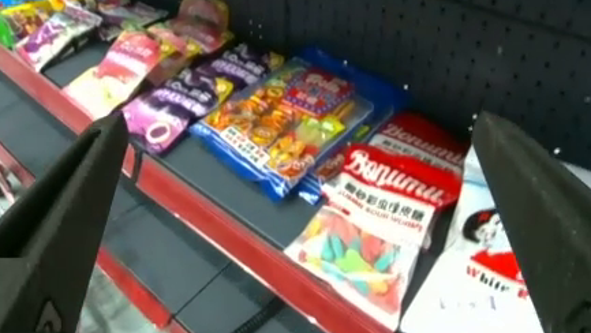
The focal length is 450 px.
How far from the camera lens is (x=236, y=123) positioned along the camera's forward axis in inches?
21.83

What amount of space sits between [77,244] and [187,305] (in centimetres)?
81.3

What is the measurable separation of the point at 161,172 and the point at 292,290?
0.21 metres

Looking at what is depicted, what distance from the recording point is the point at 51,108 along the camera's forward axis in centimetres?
67.0

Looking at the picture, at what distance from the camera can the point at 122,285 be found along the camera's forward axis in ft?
2.92

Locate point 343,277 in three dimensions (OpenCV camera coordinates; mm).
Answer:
(45, 105, 439)

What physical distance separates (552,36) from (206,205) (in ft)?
1.32

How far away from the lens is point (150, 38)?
682mm

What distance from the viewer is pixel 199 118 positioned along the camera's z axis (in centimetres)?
60.1

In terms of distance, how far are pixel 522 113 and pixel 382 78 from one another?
17.3 centimetres

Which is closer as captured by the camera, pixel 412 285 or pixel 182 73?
pixel 412 285

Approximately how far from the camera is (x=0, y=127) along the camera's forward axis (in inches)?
46.21

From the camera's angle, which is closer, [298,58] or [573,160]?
[573,160]

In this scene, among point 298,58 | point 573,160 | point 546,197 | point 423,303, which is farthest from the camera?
point 298,58

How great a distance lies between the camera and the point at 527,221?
106 mm

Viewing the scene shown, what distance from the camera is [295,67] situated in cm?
63.6

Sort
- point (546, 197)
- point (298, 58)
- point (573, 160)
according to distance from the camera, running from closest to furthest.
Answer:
point (546, 197) < point (573, 160) < point (298, 58)

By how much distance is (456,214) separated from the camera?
18.25 inches

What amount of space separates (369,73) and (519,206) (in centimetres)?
54.9

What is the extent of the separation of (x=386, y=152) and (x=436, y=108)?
125 mm

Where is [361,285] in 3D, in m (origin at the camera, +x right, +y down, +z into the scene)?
(0.061, 0.111, 0.435)

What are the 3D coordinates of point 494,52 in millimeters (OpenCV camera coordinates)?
(222, -128, 513)

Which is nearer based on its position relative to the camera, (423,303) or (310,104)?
(423,303)
